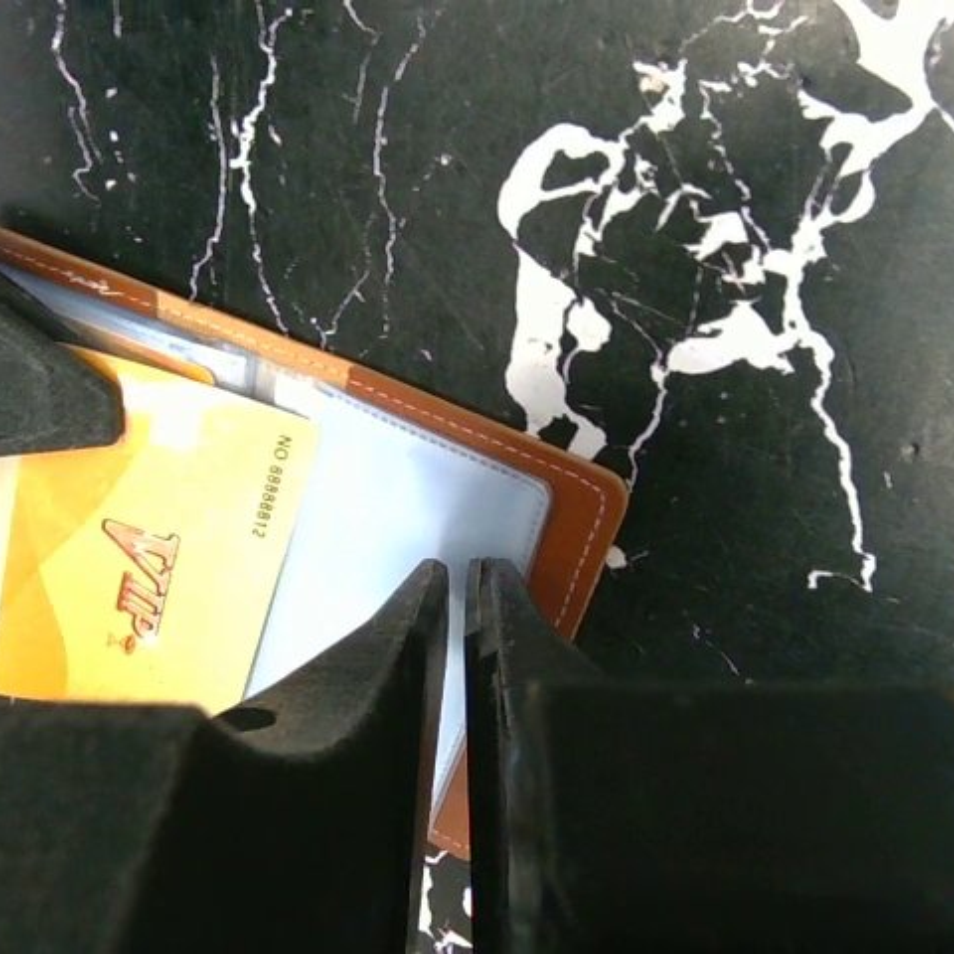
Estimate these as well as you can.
Question: How far must I translate sideways so my jaws align with the yellow VIP card at column 142, row 577 (metres)?
Answer: 0.069 to the left

Question: Along the direction of approach, how far does the yellow VIP card at column 142, row 577 lie ahead of the tips (metres)? Digits only.
Answer: 0.011

